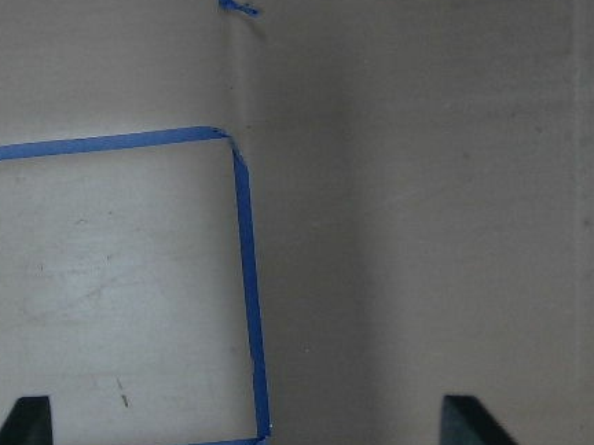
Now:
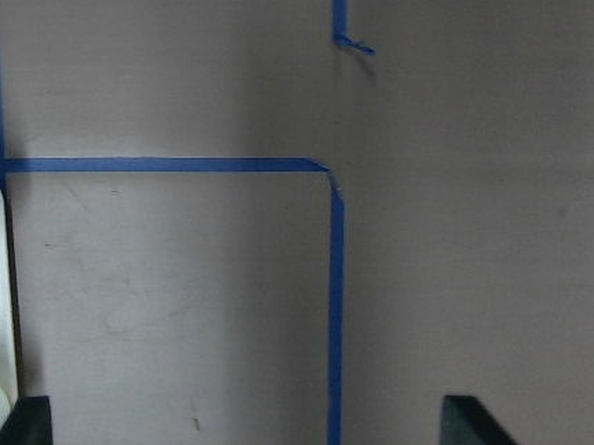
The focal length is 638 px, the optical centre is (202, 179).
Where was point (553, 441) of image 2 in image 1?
[484, 386]
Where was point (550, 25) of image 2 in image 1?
out of view
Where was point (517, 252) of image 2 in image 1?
[426, 200]
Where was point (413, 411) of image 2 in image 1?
[340, 369]
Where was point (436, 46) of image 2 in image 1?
[321, 1]
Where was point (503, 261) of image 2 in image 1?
[413, 211]
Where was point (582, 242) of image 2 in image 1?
[490, 184]
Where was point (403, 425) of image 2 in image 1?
[332, 383]
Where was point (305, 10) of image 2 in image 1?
out of view
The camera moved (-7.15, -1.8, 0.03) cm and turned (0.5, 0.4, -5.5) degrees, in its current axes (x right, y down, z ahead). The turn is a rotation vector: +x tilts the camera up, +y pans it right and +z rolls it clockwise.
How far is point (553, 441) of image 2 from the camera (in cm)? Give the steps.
Same point in image 1: (484, 386)
Lens distortion: small
Corrected for the turn = (484, 386) rotated by (-0.5, -0.4, 5.5) degrees = (458, 417)
Parallax in x = 458 - 553 = -95 px
Pixels from centre = 458 - 202 = 256 px
Depth = (focal length * move right - pixels from centre * move ahead) / parallax = (638 * (-7.15) - 256 * 0.03) / (-95) = (-4561.7 - 7.68) / (-95) = -4569.38 / (-95) = 48.1 cm
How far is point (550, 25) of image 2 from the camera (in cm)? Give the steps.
Same point in image 1: out of view, so can't triangulate
Depth by eye ≈ 43.8 cm
